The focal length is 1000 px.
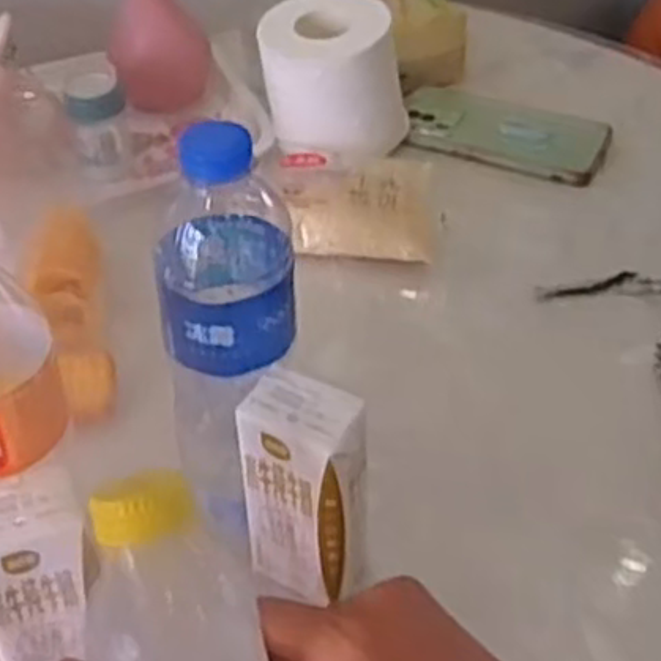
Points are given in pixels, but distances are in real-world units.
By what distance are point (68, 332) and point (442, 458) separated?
231 millimetres

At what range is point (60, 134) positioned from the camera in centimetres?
74.8

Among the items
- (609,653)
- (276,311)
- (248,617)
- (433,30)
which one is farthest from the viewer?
(433,30)

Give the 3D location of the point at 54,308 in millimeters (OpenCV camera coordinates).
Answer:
(-167, -13, 601)

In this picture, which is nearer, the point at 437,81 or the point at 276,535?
the point at 276,535

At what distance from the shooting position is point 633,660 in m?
0.491

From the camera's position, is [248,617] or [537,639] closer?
[248,617]

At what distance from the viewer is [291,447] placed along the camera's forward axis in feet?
1.412

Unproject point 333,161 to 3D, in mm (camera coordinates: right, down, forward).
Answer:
(2, -121, 709)

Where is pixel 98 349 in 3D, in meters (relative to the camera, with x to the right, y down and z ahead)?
(-0.138, 0.011, 0.593)

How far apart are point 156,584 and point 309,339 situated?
27.2 centimetres

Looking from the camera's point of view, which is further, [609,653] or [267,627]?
[609,653]

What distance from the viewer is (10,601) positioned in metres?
0.410

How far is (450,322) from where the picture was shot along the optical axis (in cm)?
64.3

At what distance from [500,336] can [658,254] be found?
0.126m

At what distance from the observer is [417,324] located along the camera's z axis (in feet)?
2.104

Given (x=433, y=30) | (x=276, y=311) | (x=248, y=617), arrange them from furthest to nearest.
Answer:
(x=433, y=30), (x=276, y=311), (x=248, y=617)

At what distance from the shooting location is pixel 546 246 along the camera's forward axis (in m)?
0.686

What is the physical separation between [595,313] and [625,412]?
7.8 centimetres

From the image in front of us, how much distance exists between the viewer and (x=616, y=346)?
62.1 centimetres

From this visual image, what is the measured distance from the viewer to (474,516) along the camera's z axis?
556mm

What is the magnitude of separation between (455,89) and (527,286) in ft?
0.742

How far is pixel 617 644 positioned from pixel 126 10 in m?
0.554
